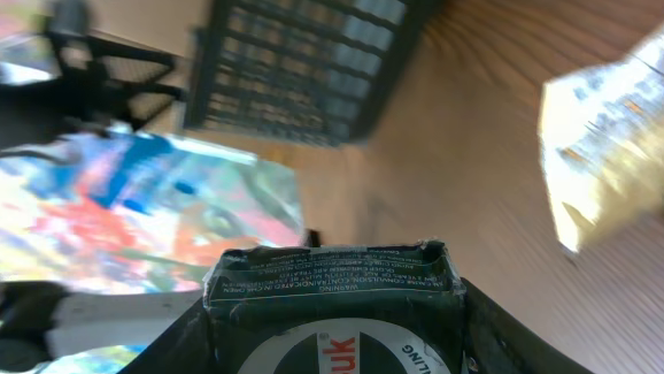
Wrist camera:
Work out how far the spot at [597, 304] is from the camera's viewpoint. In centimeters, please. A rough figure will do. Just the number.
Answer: 22
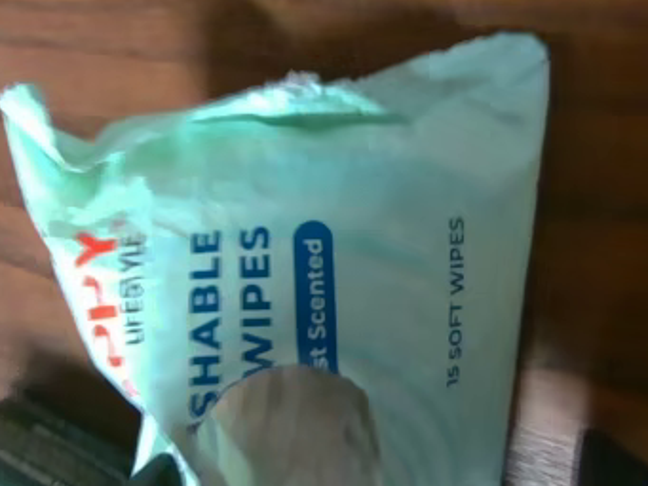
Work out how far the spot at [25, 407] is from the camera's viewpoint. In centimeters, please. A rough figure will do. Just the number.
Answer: 14
